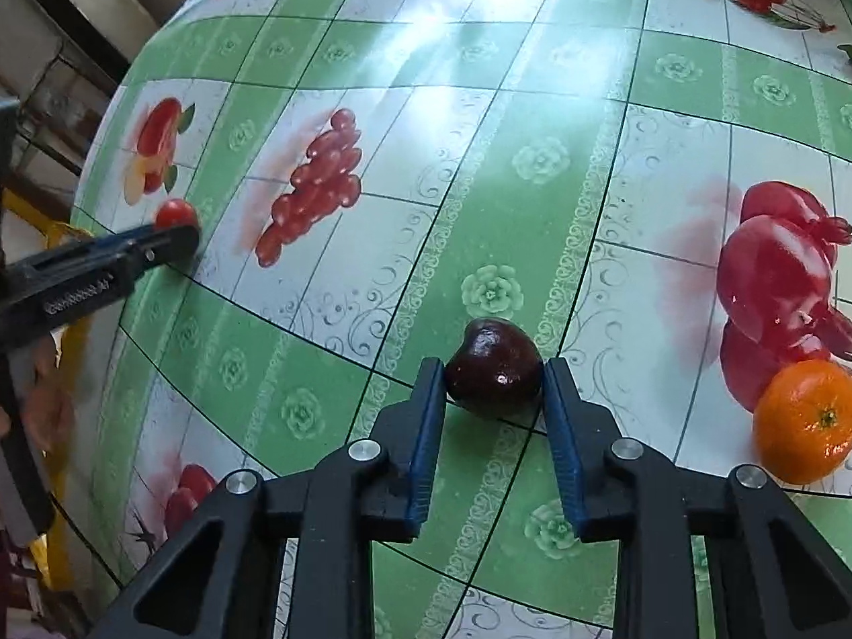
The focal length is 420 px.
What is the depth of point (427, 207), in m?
0.166
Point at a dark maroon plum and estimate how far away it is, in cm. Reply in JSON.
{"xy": [494, 367], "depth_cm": 11.2}
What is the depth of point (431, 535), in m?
0.117
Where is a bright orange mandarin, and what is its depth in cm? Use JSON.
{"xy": [809, 421], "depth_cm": 7.8}
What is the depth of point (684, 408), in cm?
11.4
